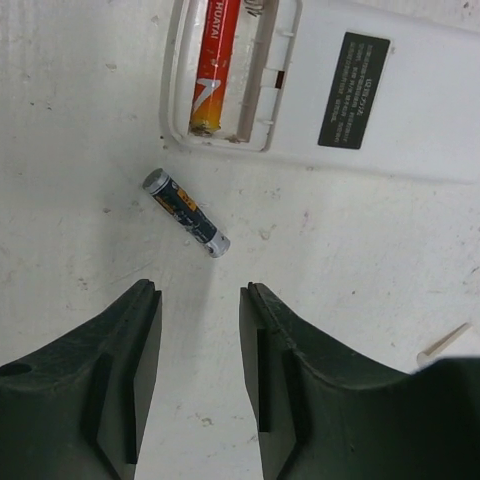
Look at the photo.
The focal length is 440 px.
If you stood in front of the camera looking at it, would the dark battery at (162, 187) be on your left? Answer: No
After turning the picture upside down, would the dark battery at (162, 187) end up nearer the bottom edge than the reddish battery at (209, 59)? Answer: No
